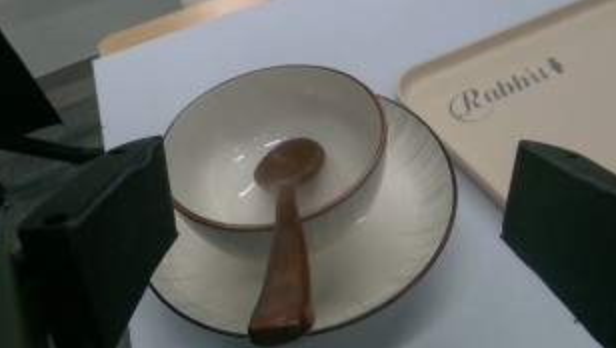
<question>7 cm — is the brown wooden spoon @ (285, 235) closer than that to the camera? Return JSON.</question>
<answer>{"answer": false}</answer>
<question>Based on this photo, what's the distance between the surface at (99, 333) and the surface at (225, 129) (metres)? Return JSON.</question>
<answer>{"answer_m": 0.187}</answer>
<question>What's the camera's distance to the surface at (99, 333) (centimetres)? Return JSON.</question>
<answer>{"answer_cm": 7.4}</answer>
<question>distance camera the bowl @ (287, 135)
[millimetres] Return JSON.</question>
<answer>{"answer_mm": 261}</answer>
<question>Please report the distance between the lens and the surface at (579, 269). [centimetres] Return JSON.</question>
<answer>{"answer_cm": 8.1}</answer>
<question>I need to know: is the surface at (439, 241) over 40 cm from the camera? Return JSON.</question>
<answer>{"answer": false}</answer>
